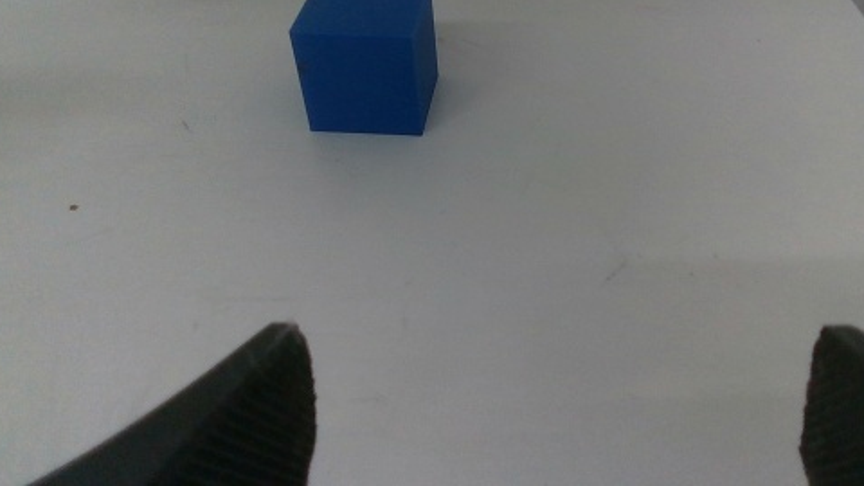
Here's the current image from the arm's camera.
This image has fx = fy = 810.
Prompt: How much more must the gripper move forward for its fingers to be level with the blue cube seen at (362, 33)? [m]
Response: approx. 0.232 metres

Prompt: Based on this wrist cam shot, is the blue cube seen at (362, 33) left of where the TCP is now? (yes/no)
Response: yes

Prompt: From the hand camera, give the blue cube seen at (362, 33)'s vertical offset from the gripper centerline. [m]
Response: 0.007 metres up

